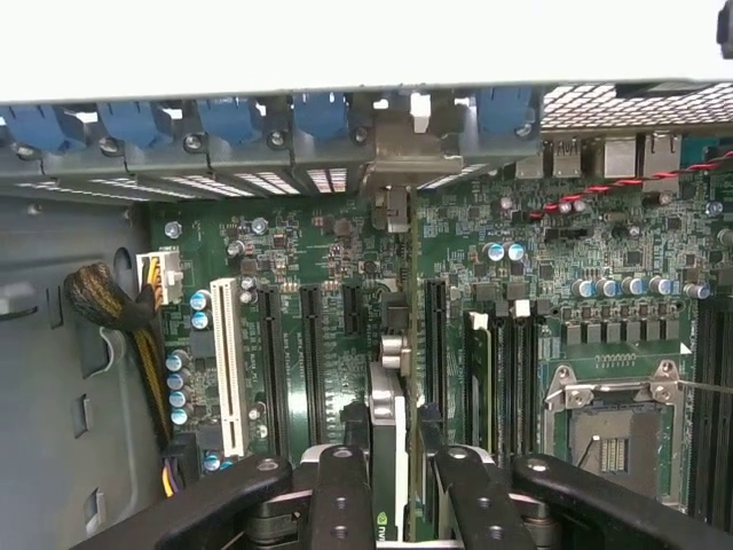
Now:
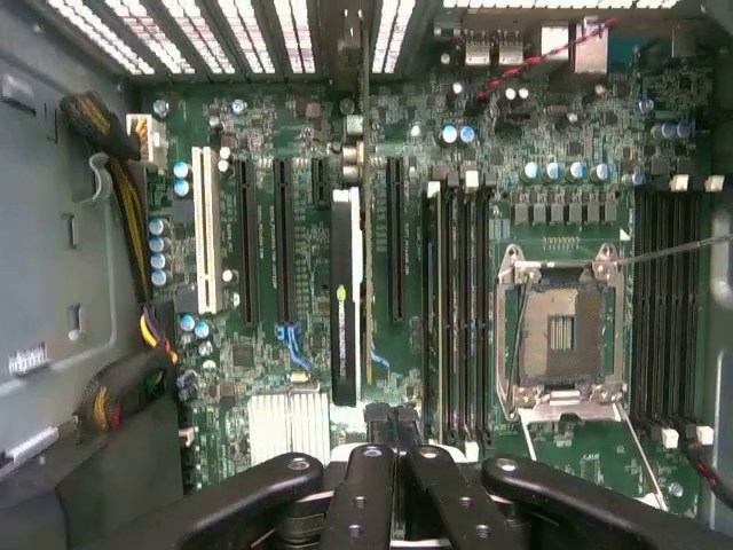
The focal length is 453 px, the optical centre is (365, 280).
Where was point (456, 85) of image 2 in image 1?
[504, 199]
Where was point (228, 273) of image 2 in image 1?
[254, 411]
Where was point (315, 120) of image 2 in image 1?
[345, 238]
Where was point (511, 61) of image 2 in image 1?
[567, 173]
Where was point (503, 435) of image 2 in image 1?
out of view
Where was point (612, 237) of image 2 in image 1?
[671, 352]
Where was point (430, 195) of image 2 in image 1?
[476, 327]
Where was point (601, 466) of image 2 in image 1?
out of view
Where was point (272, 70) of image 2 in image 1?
[296, 192]
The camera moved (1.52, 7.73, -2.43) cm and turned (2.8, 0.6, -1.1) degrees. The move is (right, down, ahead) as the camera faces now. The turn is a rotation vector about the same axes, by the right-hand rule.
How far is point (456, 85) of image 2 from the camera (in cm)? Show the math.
Same point in image 1: (504, 199)
Lens distortion: small
Without the rotation = (504, 199) rotated by (-2.8, -0.6, 1.1) degrees = (499, 224)
Parallax in y = 224 − 85 = 139 px
Pixels from centre = 224 − 280 = -56 px
Depth = (focal length × move down − pixels from centre × move ahead) / parallax = (453 × 7.73 − (-56) × (-2.43)) / 139 = (3501.69 − 136.08) / 139 = 3365.61 / 139 = 24.2 cm
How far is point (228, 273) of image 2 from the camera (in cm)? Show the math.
Same point in image 1: (254, 411)
Lens distortion: small
Without the rotation = (254, 411) rotated by (-2.8, -0.6, 1.1) degrees = (244, 433)
Parallax in y = 433 − 273 = 160 px
Pixels from centre = 433 − 280 = 153 px
Depth = (focal length × move down − pixels from centre × move ahead) / parallax = (453 × 7.73 − 153 × (-2.43)) / 160 = (3501.69 − (-371.79)) / 160 = 3873.48 / 160 = 24.2 cm
